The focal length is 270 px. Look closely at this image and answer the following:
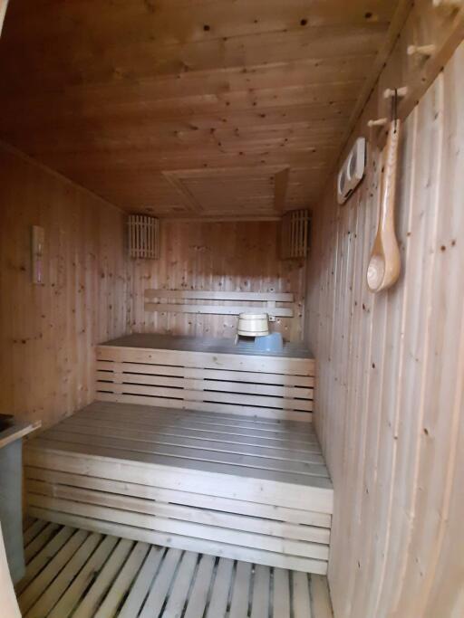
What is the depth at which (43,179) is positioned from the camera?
192cm

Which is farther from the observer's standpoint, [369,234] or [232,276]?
[232,276]

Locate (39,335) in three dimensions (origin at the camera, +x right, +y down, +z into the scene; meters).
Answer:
(-1.37, 0.19, 1.91)

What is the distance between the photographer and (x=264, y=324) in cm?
253

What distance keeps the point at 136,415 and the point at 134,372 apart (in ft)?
1.30

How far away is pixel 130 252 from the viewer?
9.96 ft

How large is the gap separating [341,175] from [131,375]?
223 cm

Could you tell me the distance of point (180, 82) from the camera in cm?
113

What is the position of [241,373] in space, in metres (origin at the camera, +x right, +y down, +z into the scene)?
(0.08, 0.54, 2.27)

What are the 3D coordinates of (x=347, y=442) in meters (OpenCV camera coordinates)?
(0.53, 0.61, 1.23)

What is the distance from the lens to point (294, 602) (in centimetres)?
130

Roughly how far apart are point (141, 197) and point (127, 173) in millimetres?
551

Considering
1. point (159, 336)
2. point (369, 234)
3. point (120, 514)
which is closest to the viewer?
point (369, 234)

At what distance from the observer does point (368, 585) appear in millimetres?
908

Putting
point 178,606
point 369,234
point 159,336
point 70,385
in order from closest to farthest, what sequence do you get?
point 369,234, point 178,606, point 70,385, point 159,336

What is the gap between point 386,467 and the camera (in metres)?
0.83

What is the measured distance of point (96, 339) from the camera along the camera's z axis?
8.38 feet

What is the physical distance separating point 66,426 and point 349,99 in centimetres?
268

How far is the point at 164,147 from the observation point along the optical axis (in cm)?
165

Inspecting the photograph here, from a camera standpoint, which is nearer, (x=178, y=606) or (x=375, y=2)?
(x=375, y=2)

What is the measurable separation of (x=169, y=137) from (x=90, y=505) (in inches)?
89.5

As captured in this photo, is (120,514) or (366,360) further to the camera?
(120,514)

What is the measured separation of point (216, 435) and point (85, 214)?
2.16 metres
